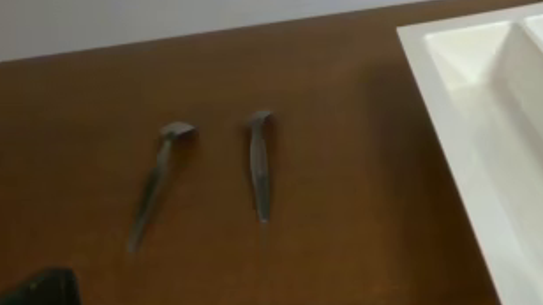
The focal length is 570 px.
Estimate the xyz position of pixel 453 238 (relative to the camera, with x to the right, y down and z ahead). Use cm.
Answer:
(10.4, 4.9, 32.1)

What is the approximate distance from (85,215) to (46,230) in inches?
1.01

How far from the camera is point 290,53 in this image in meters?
0.559

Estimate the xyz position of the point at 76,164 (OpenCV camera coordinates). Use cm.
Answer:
(-15.0, 0.8, 47.9)

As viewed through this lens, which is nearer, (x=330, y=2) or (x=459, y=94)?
(x=459, y=94)

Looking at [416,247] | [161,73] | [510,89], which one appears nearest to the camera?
[416,247]

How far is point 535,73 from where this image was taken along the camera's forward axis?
392mm

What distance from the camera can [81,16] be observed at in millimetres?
658

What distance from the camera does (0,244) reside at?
0.419m

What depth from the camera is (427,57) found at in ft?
1.312

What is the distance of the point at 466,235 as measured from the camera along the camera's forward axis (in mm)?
321

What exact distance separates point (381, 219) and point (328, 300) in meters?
0.064

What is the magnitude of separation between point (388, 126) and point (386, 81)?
2.56 inches

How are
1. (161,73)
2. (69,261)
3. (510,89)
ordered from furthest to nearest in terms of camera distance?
(161,73) > (510,89) > (69,261)

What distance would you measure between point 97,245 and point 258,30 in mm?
311

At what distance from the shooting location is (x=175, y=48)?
63.0 cm

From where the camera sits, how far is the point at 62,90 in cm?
60.1

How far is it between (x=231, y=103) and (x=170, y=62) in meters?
0.129

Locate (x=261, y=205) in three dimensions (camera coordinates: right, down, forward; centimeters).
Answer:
(-0.5, 3.4, 38.5)

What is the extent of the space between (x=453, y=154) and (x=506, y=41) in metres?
0.167

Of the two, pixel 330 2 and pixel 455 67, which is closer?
pixel 455 67

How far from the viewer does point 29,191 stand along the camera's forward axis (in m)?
0.464

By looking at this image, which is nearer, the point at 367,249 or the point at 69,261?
the point at 367,249
